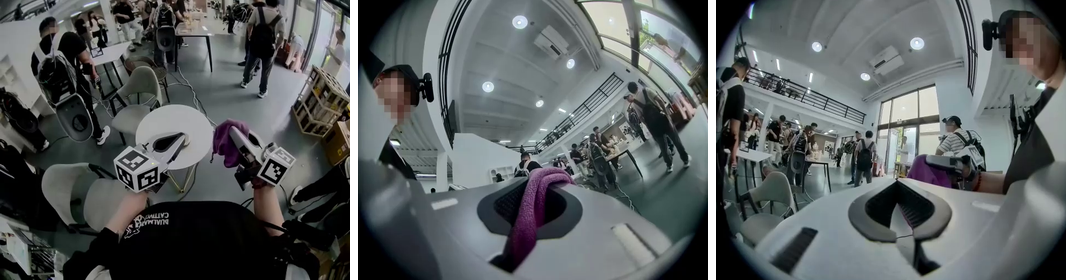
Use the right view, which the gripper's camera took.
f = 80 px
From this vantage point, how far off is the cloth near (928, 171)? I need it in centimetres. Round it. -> roughly 17 cm
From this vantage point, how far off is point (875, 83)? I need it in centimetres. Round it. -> roughly 442 cm
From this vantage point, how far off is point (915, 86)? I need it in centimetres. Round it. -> roughly 371 cm
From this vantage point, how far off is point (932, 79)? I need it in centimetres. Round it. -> roughly 313 cm
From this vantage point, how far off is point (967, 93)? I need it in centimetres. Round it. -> roughly 212 cm
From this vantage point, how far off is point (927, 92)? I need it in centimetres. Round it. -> roughly 341 cm
